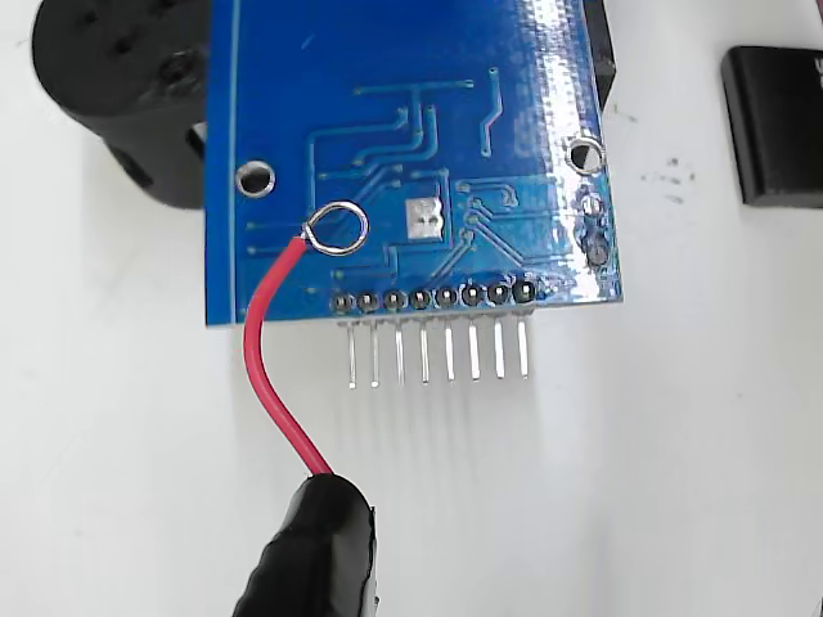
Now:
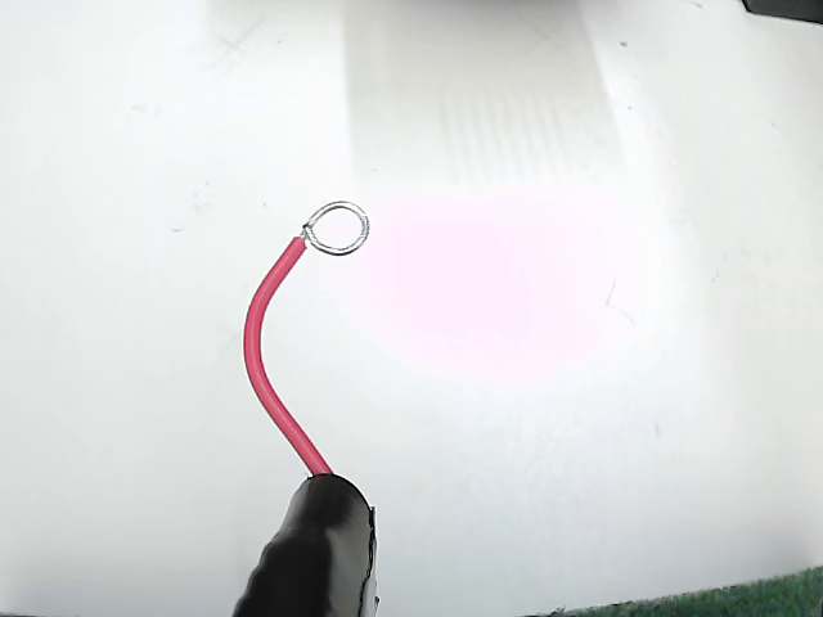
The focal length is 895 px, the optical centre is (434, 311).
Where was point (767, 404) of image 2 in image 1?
out of view
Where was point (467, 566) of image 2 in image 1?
out of view
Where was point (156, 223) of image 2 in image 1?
[56, 523]
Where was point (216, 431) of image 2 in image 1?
out of view
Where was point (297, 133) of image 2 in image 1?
[180, 425]
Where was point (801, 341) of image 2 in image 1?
out of view
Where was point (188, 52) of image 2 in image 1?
[63, 297]
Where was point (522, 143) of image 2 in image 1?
[425, 446]
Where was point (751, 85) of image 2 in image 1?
[728, 331]
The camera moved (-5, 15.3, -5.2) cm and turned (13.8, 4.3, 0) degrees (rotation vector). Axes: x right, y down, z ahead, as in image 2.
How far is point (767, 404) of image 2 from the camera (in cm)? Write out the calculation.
In image 1: out of view, so can't triangulate
Estimated depth: about 25.1 cm
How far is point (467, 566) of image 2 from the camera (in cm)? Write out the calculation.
In image 1: out of view, so can't triangulate
Estimated depth: about 22.9 cm
